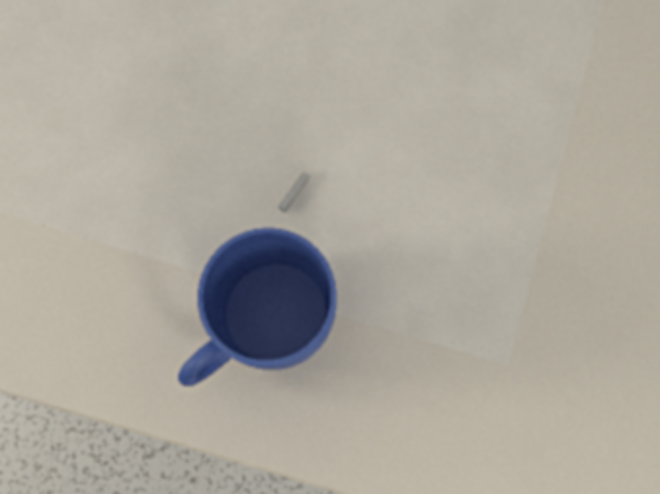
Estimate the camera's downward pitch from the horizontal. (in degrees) ~78°
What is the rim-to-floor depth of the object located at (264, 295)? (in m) ~0.073 m
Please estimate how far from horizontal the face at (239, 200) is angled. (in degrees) ~0°
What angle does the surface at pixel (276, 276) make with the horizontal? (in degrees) ~2°
